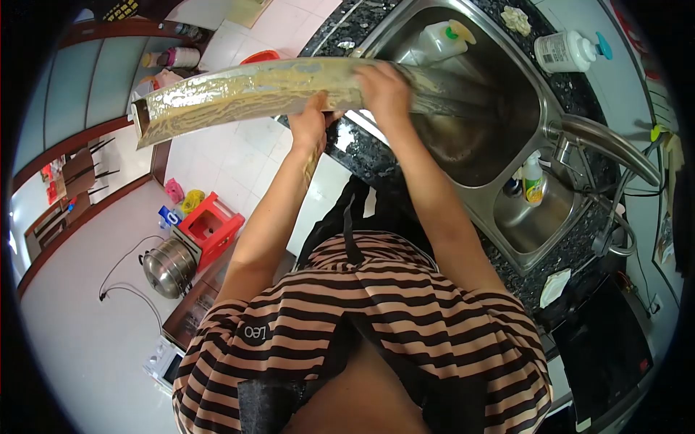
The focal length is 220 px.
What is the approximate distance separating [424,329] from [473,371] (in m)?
0.06

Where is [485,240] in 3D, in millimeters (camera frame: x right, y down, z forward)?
(350, 50, 497)

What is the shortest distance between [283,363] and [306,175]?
280mm

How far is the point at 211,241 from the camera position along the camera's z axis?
1.26m

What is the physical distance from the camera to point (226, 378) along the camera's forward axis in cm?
13.7

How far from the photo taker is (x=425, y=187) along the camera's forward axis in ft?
1.15

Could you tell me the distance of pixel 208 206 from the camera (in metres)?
1.39

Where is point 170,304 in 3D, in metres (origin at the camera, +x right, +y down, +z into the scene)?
(-1.117, 0.521, 0.977)

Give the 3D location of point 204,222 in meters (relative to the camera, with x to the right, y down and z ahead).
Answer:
(-1.251, 0.014, 1.616)

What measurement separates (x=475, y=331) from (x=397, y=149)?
0.31 meters

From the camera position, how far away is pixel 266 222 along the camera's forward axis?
1.065ft

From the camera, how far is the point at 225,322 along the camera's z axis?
0.20m

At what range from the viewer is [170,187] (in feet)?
5.07

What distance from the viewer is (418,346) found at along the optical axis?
15.9cm

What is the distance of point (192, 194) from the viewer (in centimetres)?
146.4
